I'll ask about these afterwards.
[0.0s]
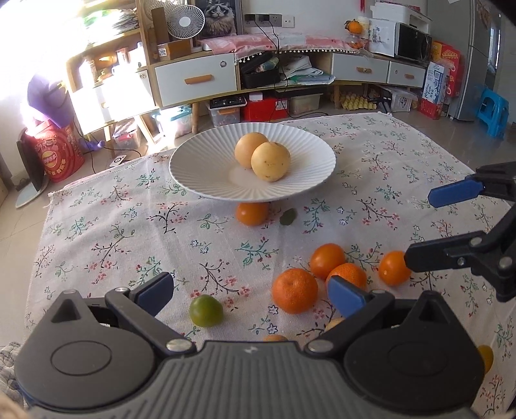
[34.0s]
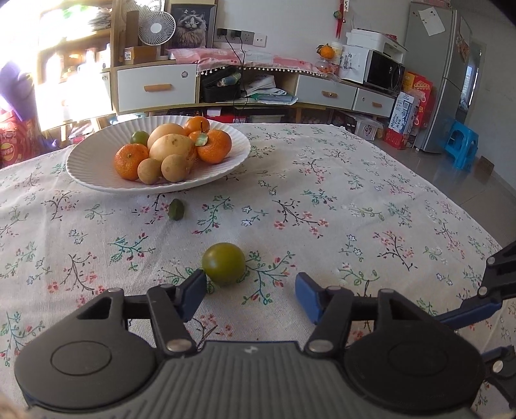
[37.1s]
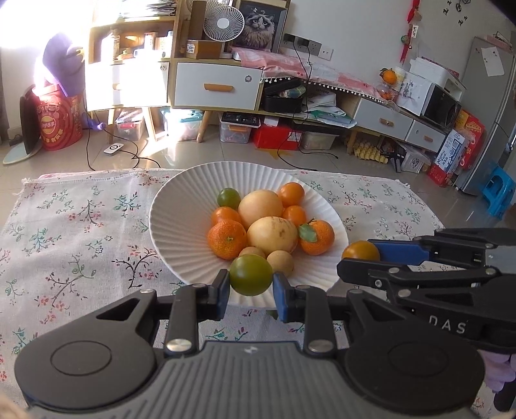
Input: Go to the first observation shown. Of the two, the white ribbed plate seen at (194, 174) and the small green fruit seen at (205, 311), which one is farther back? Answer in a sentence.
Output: The white ribbed plate lies farther out.
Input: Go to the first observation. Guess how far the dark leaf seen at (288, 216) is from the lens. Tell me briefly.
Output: About 0.28 m from the camera.
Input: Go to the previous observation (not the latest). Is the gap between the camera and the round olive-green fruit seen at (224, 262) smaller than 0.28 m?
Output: yes
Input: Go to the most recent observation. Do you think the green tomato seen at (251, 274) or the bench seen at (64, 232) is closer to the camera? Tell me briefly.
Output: The green tomato, it seems.
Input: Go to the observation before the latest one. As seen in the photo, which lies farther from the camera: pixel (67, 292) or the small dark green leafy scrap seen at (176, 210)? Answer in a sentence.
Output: I think the small dark green leafy scrap seen at (176, 210).
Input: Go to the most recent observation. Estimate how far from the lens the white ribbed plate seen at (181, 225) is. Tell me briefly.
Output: Roughly 0.24 m from the viewpoint.
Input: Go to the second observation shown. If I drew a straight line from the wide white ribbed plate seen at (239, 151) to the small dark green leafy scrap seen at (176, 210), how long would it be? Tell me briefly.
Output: Approximately 0.09 m.
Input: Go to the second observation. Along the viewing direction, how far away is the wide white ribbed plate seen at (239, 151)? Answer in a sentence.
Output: I'd estimate 0.26 m.
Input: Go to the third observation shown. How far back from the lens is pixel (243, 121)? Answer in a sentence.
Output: The camera is 1.06 m from pixel (243, 121).
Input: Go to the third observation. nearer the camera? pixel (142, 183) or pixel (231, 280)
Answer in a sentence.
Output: Pixel (231, 280) is closer.
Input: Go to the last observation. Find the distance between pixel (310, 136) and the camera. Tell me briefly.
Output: About 1.19 m from the camera.
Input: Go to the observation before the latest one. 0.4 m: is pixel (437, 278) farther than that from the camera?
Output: no
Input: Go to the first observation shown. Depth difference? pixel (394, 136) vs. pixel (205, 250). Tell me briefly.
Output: Looks like 0.17 m.
